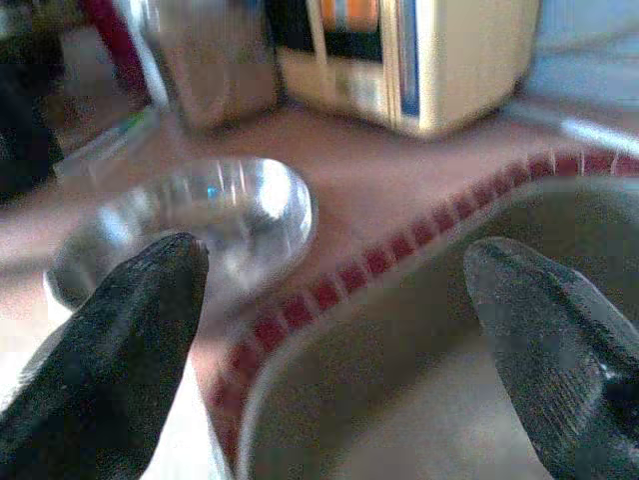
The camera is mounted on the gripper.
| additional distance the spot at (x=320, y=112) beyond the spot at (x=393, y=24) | 6 inches |
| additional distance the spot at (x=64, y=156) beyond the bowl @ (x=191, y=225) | 6 inches |
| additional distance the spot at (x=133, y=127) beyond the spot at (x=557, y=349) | 16 inches |
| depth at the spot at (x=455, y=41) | 11 inches |
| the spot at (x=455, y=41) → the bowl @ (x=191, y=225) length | 9 inches |
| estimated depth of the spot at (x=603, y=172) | 11 inches |
